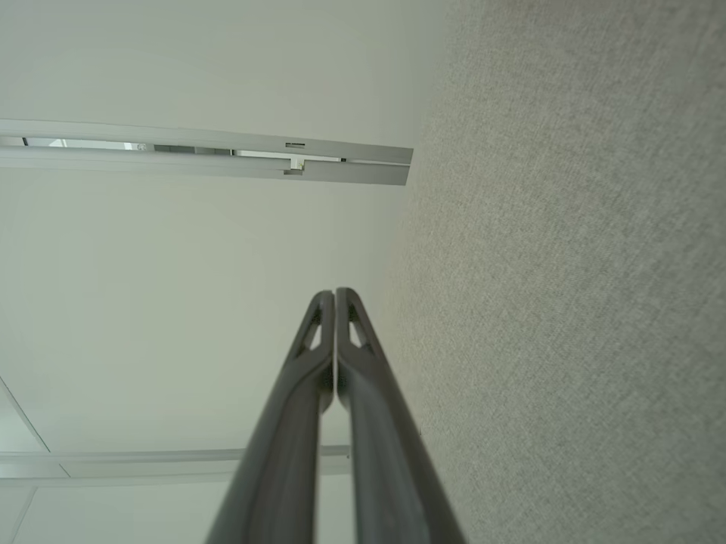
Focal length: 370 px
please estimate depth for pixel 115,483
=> About 105.6 cm from the camera.
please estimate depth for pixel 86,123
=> About 58.5 cm from the camera.
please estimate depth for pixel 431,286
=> About 31.7 cm from the camera.
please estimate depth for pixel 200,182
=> About 68.1 cm from the camera.
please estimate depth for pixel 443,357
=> About 28.9 cm from the camera.
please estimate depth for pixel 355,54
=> About 61.1 cm from the camera.
